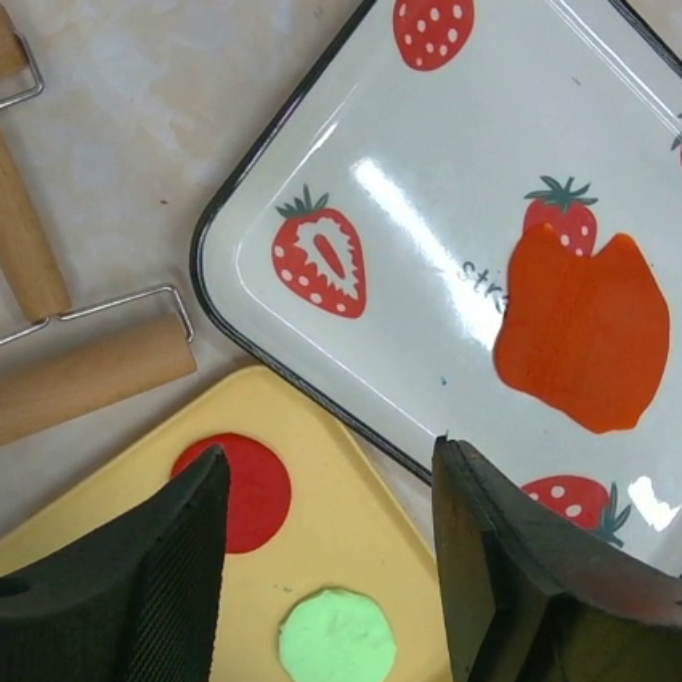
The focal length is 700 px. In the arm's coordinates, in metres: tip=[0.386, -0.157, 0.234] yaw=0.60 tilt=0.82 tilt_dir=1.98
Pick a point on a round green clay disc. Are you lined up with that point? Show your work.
Round green clay disc: pixel (336, 641)
Spot straight below the gripper: (260, 378)
Gap right in the image ≈ 0.041 m
Gap up in the image ≈ -0.146 m
Image right, in the arm's axes = (cos(yaw), sin(yaw)) = (cos(0.60), sin(0.60)) = (0.825, 0.565)
Image up, in the arm's axes = (-sin(yaw), cos(yaw)) = (-0.565, 0.825)
Move = gap right · image right + gap up · image up = 0.041 · (0.825, 0.565) + (-0.146) · (-0.565, 0.825) = (0.116, -0.097) m
Goal = tip + move = (0.386, -0.157) + (0.116, -0.097) = (0.502, -0.254) m
Length of the move = √(0.116² + (-0.097)²) = 0.151 m
Lined up (within 0.02 m)? 0.151 ≥ 0.02, so no
